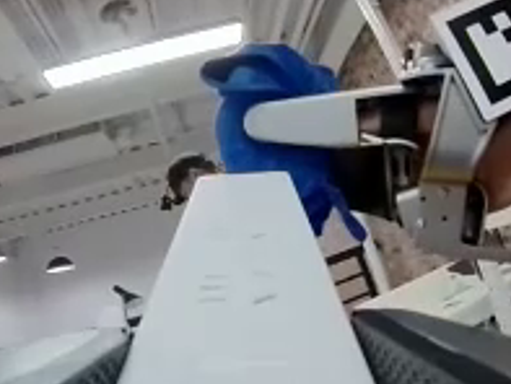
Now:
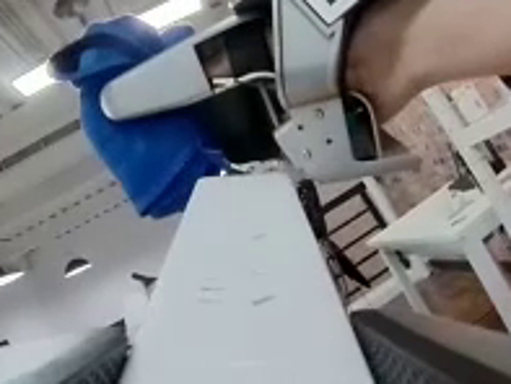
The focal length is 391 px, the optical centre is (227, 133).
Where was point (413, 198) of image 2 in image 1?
[409, 272]
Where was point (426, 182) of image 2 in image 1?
[425, 260]
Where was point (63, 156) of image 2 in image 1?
[72, 155]
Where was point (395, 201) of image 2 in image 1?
[391, 271]
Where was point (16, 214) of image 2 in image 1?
[14, 199]
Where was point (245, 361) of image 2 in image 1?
on the gripper
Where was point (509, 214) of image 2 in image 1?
[505, 306]
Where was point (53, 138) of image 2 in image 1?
[66, 135]
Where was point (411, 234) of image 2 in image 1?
[400, 308]
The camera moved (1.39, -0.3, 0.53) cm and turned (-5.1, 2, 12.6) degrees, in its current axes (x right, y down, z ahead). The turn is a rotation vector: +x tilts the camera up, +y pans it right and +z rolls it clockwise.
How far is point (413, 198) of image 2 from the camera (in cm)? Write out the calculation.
Match in image 1: (409, 272)
Lens distortion: too large to triangulate
Depth ~ 287.5 cm
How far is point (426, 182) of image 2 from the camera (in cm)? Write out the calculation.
Match in image 1: (425, 260)
Lens distortion: too large to triangulate
Depth ~ 262.0 cm
